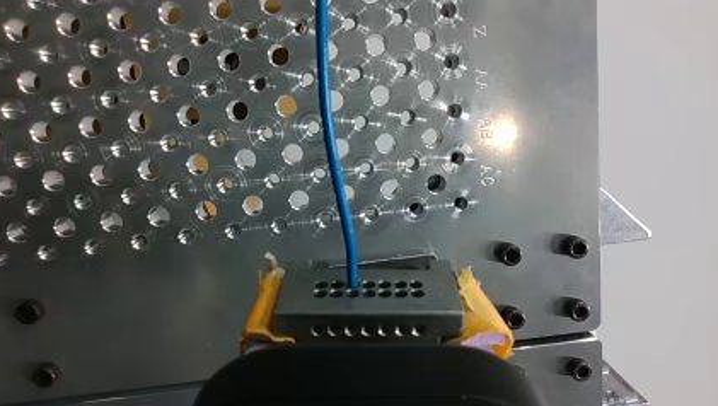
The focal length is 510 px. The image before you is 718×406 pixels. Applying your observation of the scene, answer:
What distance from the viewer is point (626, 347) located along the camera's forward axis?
285mm

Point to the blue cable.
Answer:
(333, 142)

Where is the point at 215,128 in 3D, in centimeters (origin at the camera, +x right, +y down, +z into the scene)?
(-6.0, -3.1, 21.5)

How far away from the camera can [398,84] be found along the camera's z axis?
21.5 centimetres

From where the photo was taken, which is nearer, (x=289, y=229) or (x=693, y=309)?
(x=289, y=229)

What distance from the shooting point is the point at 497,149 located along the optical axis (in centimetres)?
22.3

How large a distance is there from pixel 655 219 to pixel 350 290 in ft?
0.715

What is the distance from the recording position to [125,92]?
0.692 ft

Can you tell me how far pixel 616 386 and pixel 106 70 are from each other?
29.6 cm

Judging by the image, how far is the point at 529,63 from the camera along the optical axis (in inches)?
8.54

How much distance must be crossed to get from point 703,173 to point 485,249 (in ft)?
0.428

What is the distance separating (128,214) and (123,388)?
0.267 ft

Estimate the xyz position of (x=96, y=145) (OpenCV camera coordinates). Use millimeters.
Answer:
(-108, -23, 214)

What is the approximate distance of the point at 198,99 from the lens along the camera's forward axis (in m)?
0.213

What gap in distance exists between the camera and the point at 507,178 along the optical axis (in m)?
0.225

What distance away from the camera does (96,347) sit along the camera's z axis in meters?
0.229

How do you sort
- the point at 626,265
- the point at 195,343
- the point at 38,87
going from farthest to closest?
the point at 626,265
the point at 195,343
the point at 38,87

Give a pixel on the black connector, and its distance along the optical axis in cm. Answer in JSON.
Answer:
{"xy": [369, 301], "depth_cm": 11.2}

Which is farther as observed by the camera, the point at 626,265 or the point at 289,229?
the point at 626,265
